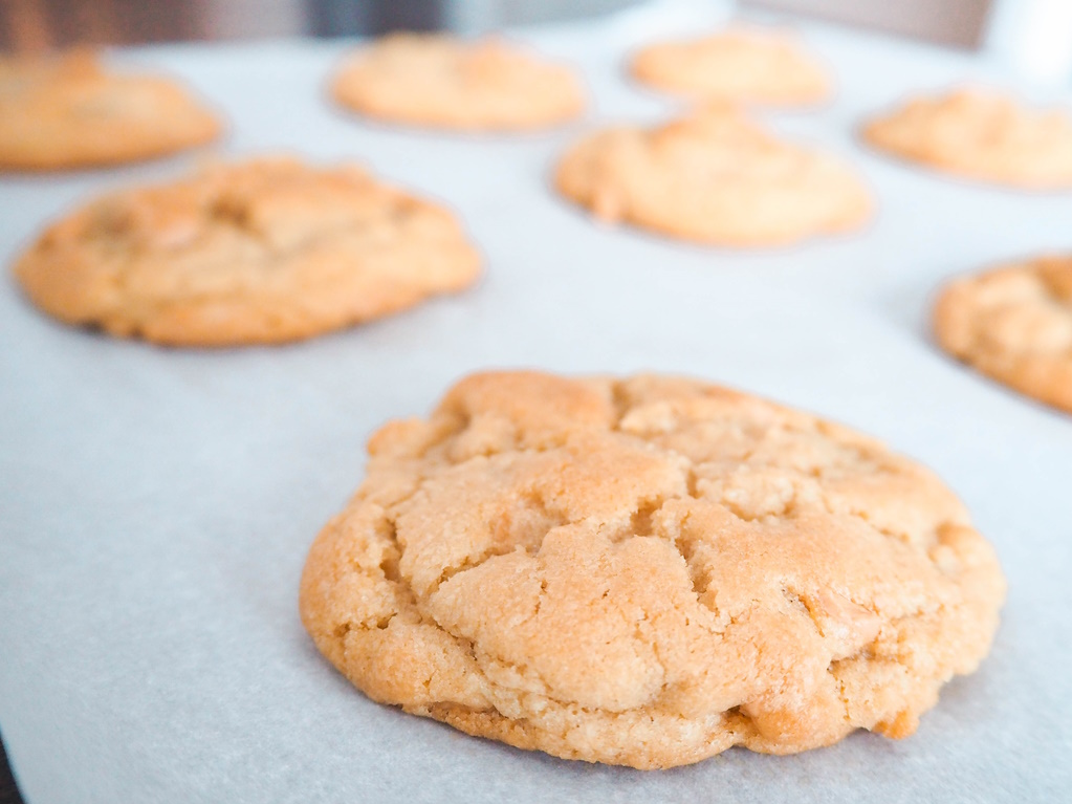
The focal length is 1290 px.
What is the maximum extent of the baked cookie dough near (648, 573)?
8.2 centimetres
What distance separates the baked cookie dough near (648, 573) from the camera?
14.9 centimetres
